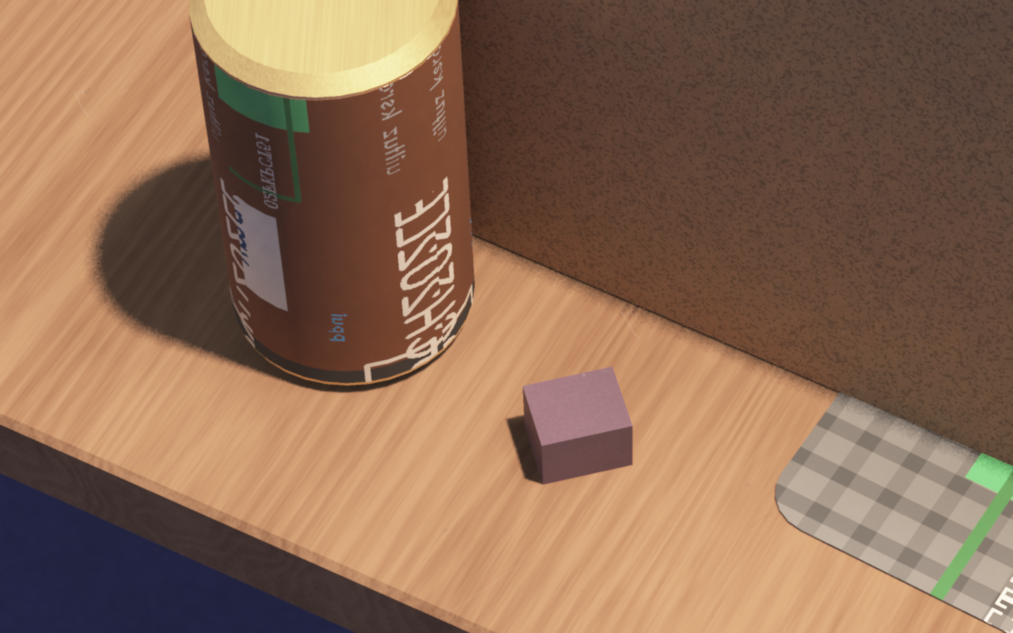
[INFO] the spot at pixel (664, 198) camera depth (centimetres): 87
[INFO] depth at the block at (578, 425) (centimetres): 87
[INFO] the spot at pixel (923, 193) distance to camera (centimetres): 82
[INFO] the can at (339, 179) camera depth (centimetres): 83
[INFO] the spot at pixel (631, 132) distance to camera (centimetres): 86
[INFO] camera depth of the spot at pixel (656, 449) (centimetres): 89
